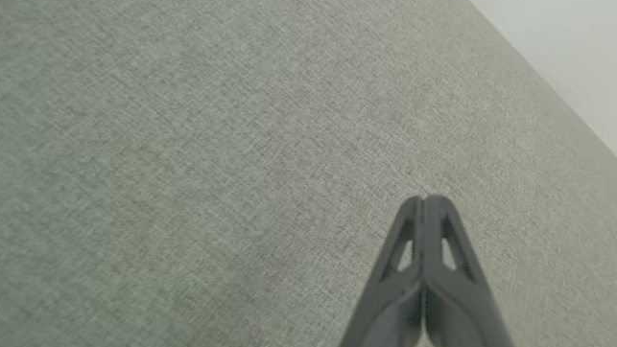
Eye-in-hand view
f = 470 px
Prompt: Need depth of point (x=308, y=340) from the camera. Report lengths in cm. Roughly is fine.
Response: around 16 cm

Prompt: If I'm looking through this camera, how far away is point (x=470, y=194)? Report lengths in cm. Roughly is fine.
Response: around 23 cm

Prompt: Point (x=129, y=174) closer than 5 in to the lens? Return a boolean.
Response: false

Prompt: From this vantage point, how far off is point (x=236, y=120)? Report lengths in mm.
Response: around 185 mm

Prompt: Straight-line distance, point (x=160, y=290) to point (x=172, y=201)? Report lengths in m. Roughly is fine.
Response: around 0.03 m

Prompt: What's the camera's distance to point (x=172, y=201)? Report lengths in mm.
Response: around 160 mm

